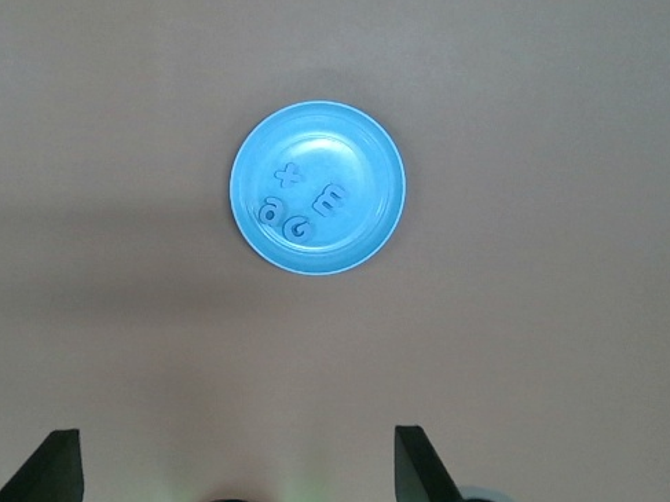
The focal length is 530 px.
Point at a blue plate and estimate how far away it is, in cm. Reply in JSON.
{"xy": [317, 179], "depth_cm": 61.3}
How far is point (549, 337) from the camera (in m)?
0.657
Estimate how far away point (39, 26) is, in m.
0.588
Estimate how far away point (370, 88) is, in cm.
59.4
